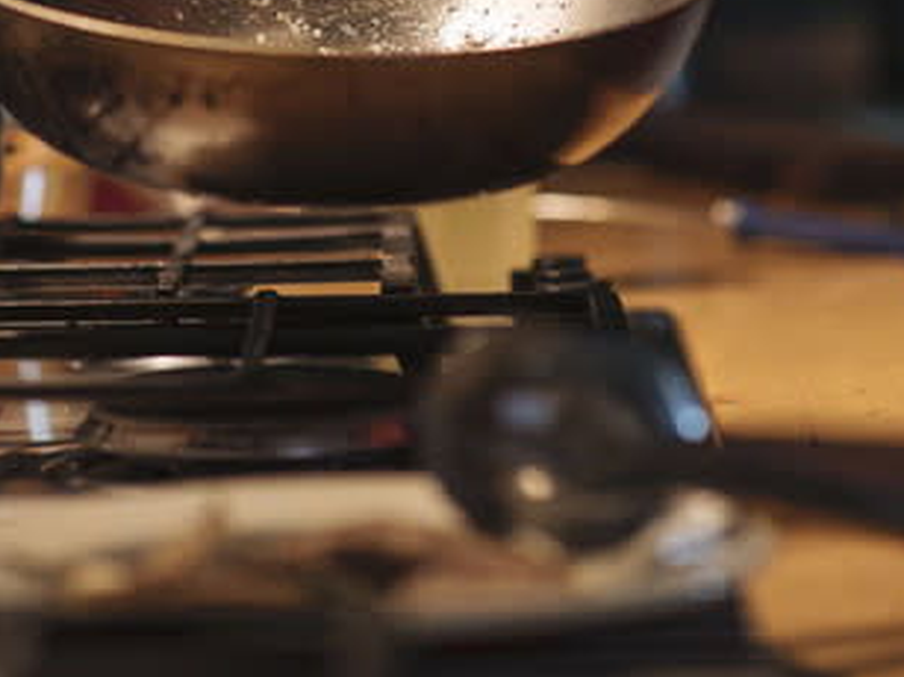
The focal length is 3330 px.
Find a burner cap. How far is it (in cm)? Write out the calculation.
Pixel: (254, 416)
Edges: (80, 425), (410, 407)
Apparent span = sqrt((410 - 80)**2 + (425 - 407)**2) = 330 px
Actual span ~ 10.6 cm
Distance = focal length * actual span / apparent span = 3330 * 10.6 / 330 = 107.0 cm
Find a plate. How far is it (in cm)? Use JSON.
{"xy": [322, 507], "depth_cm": 95.9}
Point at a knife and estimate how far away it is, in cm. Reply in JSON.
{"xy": [755, 225], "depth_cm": 159.2}
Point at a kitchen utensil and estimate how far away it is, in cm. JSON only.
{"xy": [343, 10], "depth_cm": 125.7}
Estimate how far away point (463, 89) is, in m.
1.053
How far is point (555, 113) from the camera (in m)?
1.074
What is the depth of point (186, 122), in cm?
105.7
